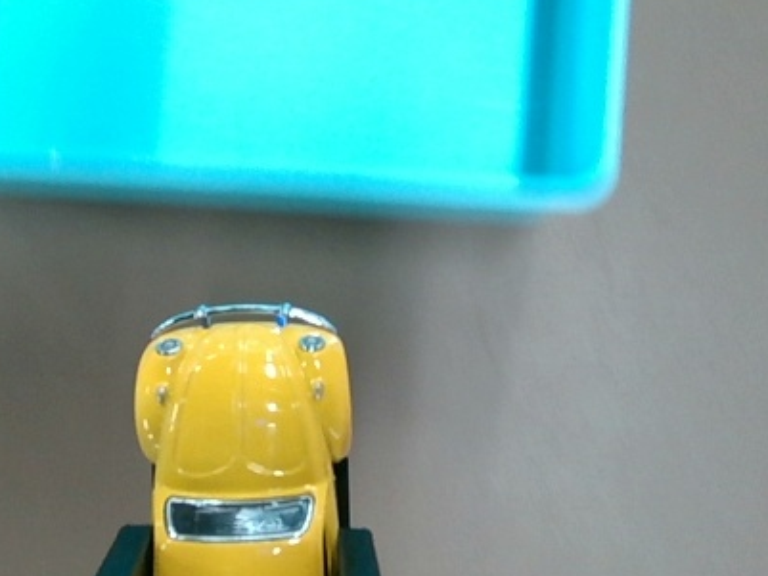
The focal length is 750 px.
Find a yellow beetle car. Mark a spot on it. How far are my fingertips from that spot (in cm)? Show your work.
Where the fingertips would meet: at (244, 570), depth ≈ 16.4 cm
Yellow beetle car: at (244, 425), depth ≈ 15.1 cm
Ahead = object depth - fingertip depth = 15.1 - 16.4 = -1.3 cm
Right of the fingertips ≈ 0.1 cm
Down from the fingertips ≈ -3.5 cm
Straight-line distance = √(ahead² + right² + down²) = √((-1.3)² + 0.1² + (-3.5)²) = 3.7 cm
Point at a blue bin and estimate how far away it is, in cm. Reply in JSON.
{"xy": [288, 14], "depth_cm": 37.7}
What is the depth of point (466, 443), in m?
0.349
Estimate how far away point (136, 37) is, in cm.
39.2
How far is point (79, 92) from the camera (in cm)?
39.6
